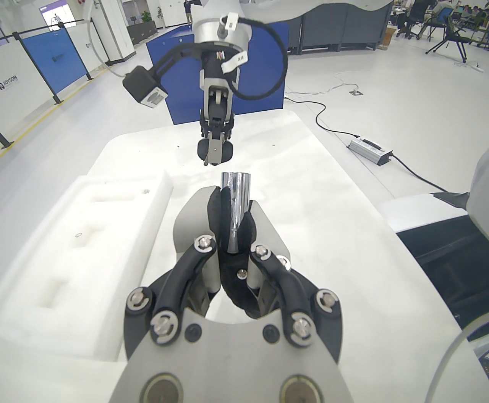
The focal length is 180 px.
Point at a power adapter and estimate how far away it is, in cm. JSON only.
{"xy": [367, 149], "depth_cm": 126.7}
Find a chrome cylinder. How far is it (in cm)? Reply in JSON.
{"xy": [235, 184], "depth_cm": 11.0}
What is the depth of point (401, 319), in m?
0.19
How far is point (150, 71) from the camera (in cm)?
22.0
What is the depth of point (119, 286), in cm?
22.4
